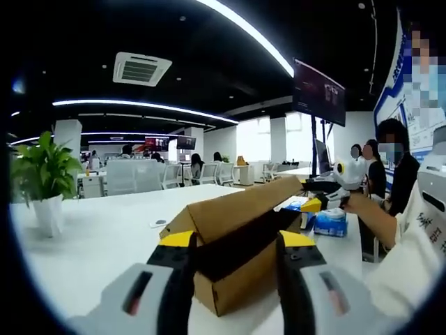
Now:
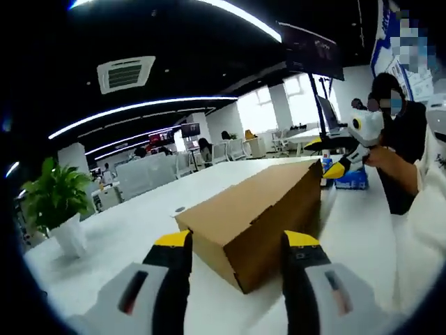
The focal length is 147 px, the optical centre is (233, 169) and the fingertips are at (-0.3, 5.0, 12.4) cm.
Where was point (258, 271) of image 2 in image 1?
[236, 292]
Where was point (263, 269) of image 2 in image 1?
[242, 291]
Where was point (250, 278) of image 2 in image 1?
[227, 299]
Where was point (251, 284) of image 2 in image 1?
[226, 306]
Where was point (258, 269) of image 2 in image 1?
[237, 290]
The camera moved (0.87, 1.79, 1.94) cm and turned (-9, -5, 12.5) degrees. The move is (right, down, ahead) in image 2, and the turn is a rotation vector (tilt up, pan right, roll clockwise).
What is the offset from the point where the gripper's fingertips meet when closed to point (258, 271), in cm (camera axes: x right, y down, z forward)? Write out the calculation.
In image 1: (236, 292)
Lens distortion: too large to triangulate
Estimated depth ~ 16.0 cm
Right of the camera ~ 3.4 cm
Down from the camera ~ 13.7 cm
From the fingertips = (right, down, depth) - fingertips = (3.4, 13.7, 16.0) - (-0.3, 5.0, 12.4) = (3.7, 8.7, 3.6) cm
Would closing now pinch that exact spot? no
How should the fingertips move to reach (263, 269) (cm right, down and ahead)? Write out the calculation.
In image 1: (242, 291)
Lens distortion: too large to triangulate
Estimated depth ~ 16.8 cm
Right of the camera ~ 4.2 cm
Down from the camera ~ 14.0 cm
From the fingertips = (right, down, depth) - fingertips = (4.2, 14.0, 16.8) - (-0.3, 5.0, 12.4) = (4.5, 9.0, 4.4) cm
Would closing now pinch that exact spot? no
